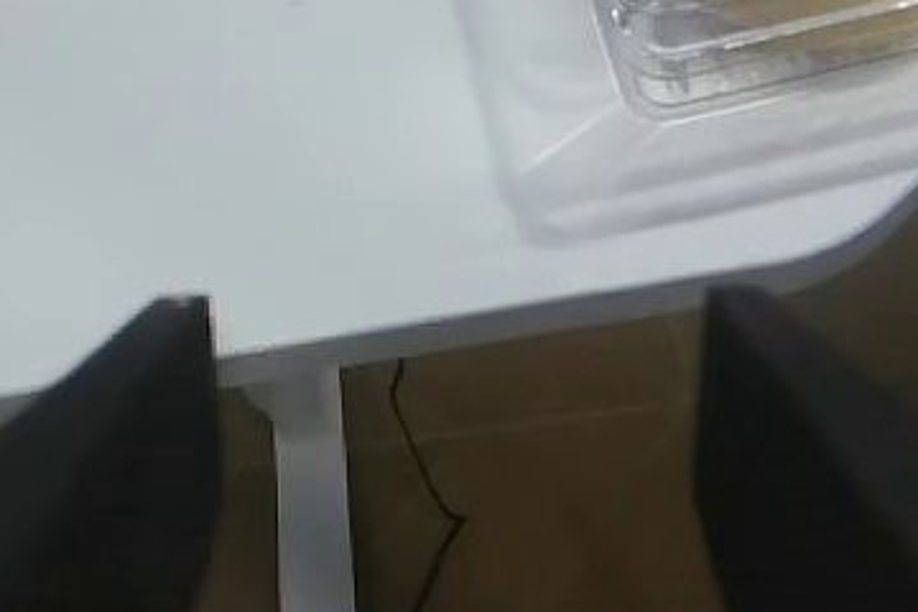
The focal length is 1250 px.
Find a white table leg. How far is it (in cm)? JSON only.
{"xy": [320, 580], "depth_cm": 105.4}
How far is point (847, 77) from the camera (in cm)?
30.6
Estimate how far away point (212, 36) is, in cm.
34.0
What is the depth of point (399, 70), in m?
0.33
